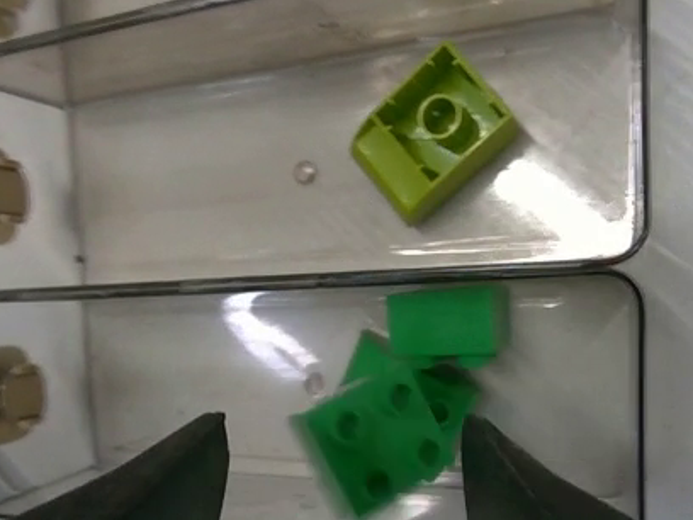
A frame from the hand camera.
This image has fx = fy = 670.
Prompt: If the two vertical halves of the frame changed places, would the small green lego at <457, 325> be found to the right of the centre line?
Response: no

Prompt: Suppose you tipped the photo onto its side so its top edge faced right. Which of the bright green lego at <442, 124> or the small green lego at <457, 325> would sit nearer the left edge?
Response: the small green lego

